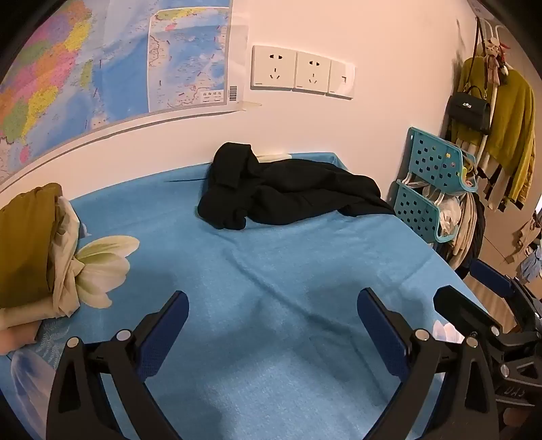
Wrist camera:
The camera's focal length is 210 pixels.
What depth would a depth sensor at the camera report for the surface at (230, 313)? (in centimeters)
around 20.0 centimeters
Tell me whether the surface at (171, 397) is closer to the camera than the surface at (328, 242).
yes
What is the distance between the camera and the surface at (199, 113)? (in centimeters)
around 33.5 centimeters
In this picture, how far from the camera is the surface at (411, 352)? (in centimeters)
around 5.4 centimeters
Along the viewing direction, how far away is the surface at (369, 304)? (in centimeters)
around 8.8 centimeters
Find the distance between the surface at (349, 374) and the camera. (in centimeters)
around 15.1 centimeters
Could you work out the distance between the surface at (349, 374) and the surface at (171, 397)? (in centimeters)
around 16.2 centimeters
